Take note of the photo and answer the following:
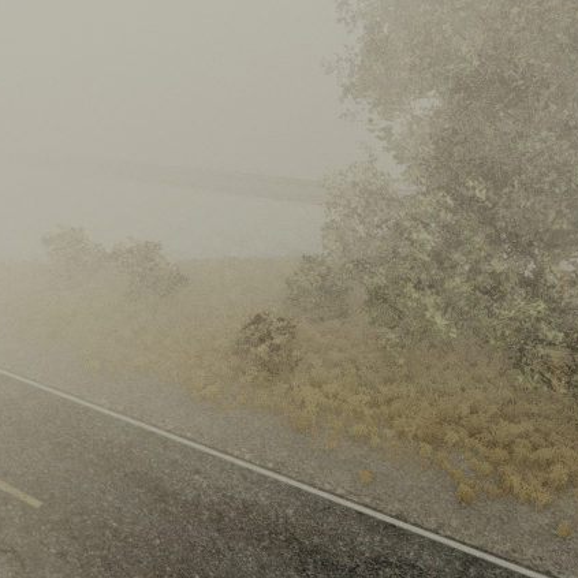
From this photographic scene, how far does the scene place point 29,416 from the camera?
47.4 feet

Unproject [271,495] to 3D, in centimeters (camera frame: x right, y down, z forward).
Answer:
(-51, 570, 1199)

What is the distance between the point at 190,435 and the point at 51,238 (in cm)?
1498

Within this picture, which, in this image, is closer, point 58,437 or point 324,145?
point 58,437

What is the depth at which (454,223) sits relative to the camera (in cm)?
1364

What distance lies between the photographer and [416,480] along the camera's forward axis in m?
12.8

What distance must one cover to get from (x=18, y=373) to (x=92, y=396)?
371 cm

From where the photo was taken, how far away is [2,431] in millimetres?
13772

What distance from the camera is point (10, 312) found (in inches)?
839

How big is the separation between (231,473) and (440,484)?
6025mm

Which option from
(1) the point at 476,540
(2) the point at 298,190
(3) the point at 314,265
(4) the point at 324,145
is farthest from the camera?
(4) the point at 324,145

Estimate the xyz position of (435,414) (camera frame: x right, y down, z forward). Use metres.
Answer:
(4.97, 4.30, 15.15)

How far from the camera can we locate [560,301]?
13.2 meters

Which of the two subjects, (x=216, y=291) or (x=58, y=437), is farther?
(x=216, y=291)

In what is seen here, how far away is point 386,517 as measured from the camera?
11.5m

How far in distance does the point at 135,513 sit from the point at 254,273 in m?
15.5

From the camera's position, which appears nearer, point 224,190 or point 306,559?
point 306,559

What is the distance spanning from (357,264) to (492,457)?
7.92 metres

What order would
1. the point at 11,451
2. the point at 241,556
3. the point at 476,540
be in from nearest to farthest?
the point at 241,556, the point at 476,540, the point at 11,451

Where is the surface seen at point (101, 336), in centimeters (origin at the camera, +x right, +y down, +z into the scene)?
(-848, 216, 1932)

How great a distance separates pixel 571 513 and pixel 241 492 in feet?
29.2

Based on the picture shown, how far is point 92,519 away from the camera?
36.4 ft
